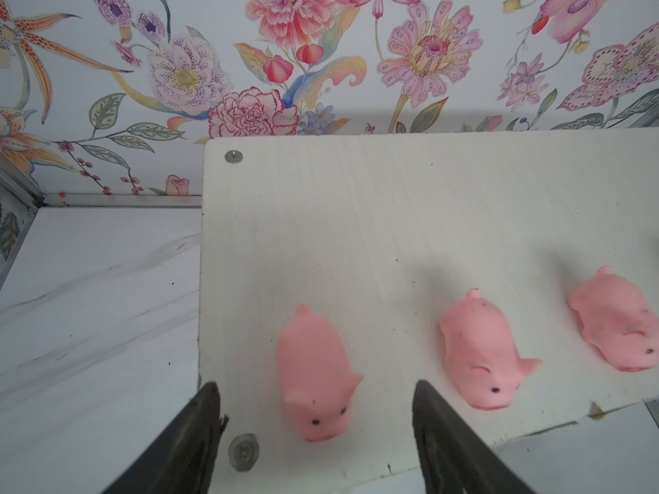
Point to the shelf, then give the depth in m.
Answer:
(397, 205), 0.193 m

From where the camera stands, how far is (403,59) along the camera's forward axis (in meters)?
0.43

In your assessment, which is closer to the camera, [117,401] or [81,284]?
[117,401]

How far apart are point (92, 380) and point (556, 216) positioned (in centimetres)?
58.9

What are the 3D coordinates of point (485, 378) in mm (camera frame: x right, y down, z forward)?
(68, 53, 126)

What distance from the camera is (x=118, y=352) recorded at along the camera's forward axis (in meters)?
0.42

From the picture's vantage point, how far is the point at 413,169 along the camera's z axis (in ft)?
0.70

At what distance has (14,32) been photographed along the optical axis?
0.32 meters

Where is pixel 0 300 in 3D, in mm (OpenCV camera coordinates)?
(-529, 80, 423)

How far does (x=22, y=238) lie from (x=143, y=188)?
0.22 metres

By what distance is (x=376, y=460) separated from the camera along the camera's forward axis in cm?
12.3

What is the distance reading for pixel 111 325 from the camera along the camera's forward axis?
1.430ft

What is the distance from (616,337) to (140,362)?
53.1 centimetres

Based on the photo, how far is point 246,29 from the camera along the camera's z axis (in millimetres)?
363

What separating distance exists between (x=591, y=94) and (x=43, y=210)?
104.0 cm

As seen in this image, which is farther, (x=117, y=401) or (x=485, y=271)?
(x=117, y=401)

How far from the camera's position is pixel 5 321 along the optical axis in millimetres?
412

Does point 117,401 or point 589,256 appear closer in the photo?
point 589,256
